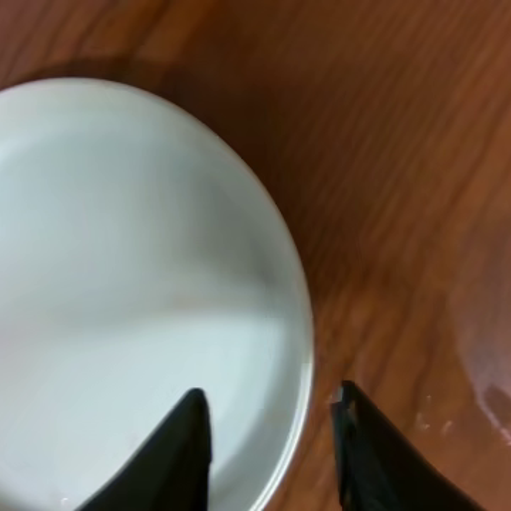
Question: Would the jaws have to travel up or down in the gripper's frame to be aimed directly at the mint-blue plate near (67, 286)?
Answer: down

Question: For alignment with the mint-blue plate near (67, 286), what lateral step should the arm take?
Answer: left by 81 millimetres

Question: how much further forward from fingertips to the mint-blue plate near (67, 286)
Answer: 97 millimetres

